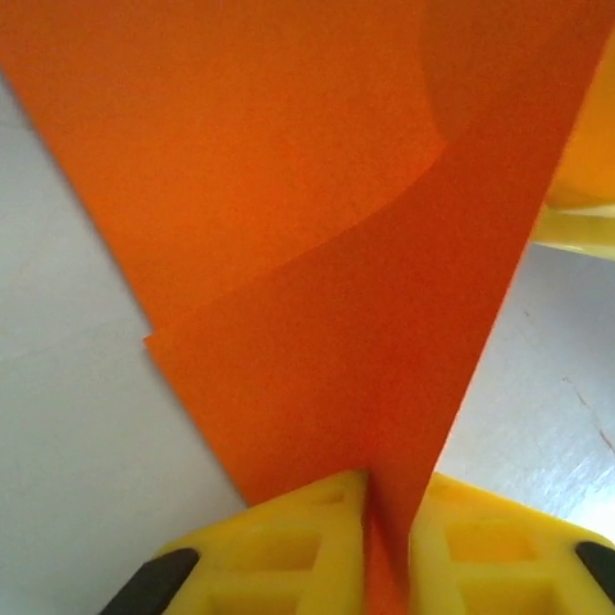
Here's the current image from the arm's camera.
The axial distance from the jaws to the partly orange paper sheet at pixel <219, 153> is 0.03m.
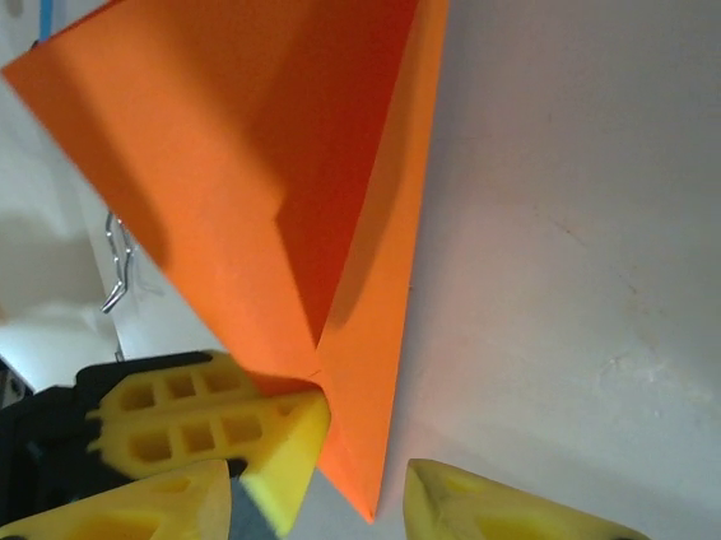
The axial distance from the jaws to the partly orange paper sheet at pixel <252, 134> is 0.03m.
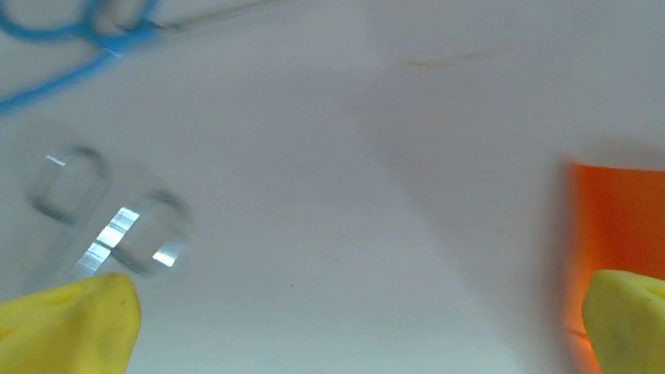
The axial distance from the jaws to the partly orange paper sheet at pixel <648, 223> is 0.13m.
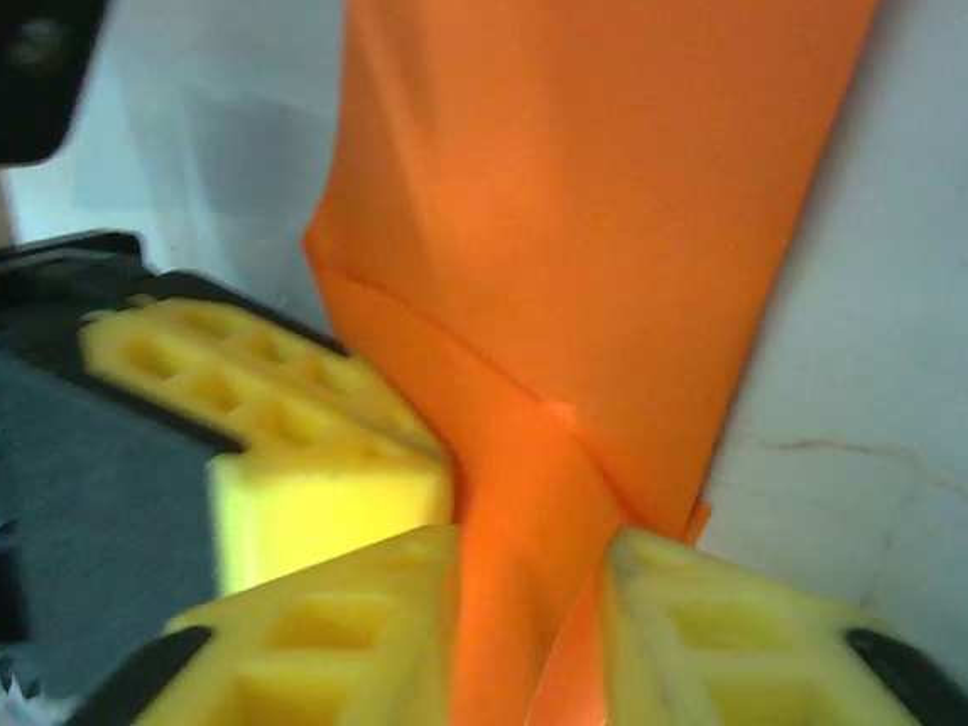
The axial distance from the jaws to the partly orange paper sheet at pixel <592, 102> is 0.03m.
